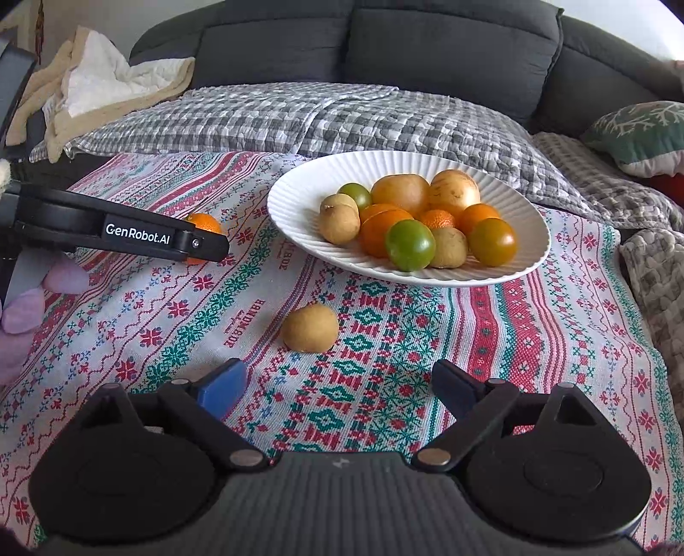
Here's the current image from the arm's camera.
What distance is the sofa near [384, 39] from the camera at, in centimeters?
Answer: 66.4cm.
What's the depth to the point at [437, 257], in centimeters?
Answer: 17.7cm.
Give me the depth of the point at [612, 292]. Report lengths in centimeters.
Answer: 20.2cm.
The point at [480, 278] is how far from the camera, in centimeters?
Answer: 15.5cm.
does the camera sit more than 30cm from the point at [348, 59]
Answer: Yes.
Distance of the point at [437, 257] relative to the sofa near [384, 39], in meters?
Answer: 0.830m.
